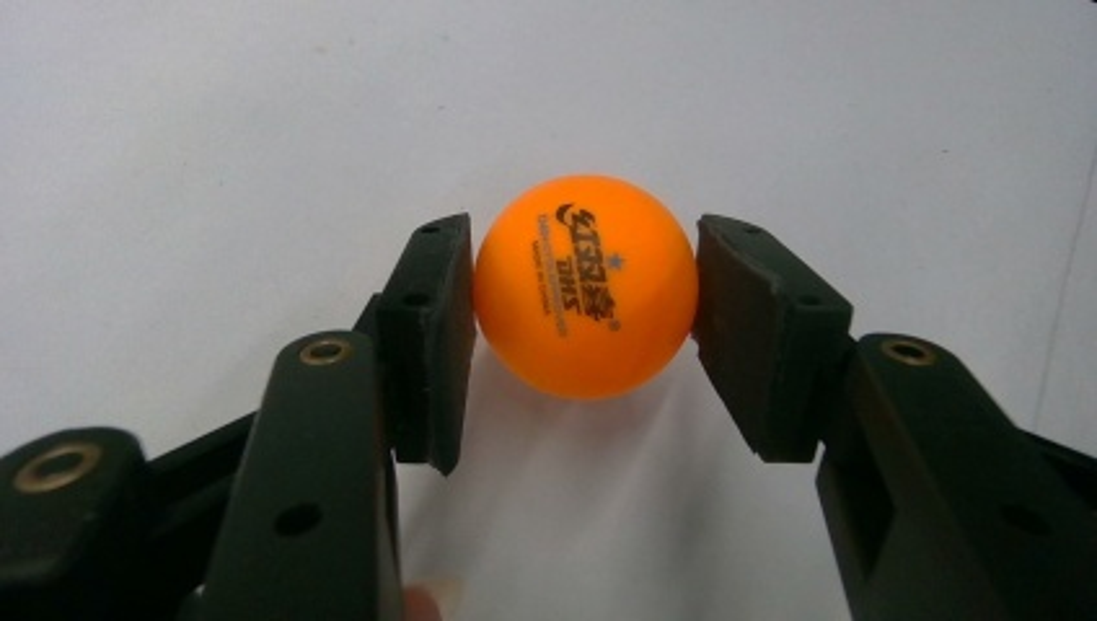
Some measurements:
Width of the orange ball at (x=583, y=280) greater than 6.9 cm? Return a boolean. False
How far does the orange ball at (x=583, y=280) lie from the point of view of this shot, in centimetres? It's roughly 8.2 cm from the lens.
